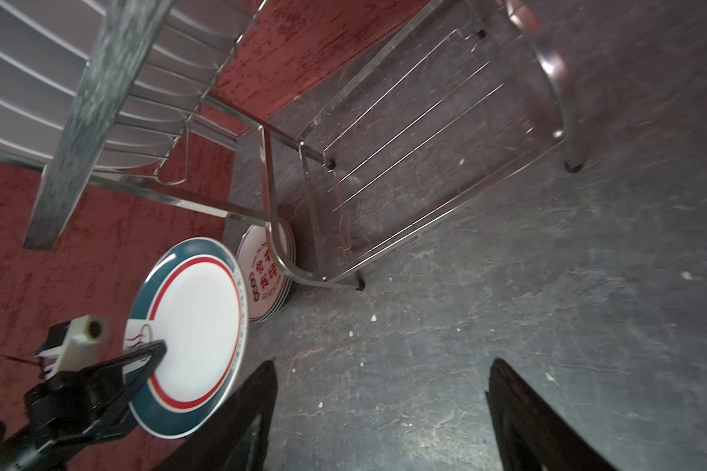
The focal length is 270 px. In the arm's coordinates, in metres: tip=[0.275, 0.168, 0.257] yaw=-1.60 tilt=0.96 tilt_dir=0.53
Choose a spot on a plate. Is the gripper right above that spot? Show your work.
Plate: pixel (190, 305)
Going straight down, the gripper lands at: (521, 339)
Offset right in the picture: about -0.326 m
Offset up in the picture: about 0.031 m
Picture right, in the arm's axes = (cos(yaw), sin(yaw)) = (cos(-1.60), sin(-1.60)) = (-0.029, -1.000)
Picture up, in the arm's axes = (-sin(yaw), cos(yaw)) = (1.000, -0.029)
Move = offset right * picture right + offset up * picture up = -0.326 * (-0.029, -1.000) + 0.031 * (1.000, -0.029) = (0.040, 0.325) m
Target = tip + move = (0.275, 0.168) + (0.040, 0.325) = (0.315, 0.493) m
Distance to move = sqrt(0.040^2 + 0.325^2) = 0.327 m
Lined up (within 0.02 m)? 0.327 >= 0.02, so no
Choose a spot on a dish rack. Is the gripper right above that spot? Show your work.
Dish rack: pixel (475, 92)
Going straight down, the gripper lands at: (521, 339)
Offset right in the picture: about -0.016 m
Offset up in the picture: about 0.300 m
Picture right, in the arm's axes = (cos(yaw), sin(yaw)) = (cos(-1.60), sin(-1.60)) = (-0.029, -1.000)
Picture up, in the arm's axes = (-sin(yaw), cos(yaw)) = (1.000, -0.029)
Move = offset right * picture right + offset up * picture up = -0.016 * (-0.029, -1.000) + 0.300 * (1.000, -0.029) = (0.300, 0.007) m
Target = tip + move = (0.275, 0.168) + (0.300, 0.007) = (0.575, 0.175) m
Distance to move = sqrt(0.300^2 + 0.007^2) = 0.300 m
Lined up (within 0.02 m)? 0.300 >= 0.02, so no
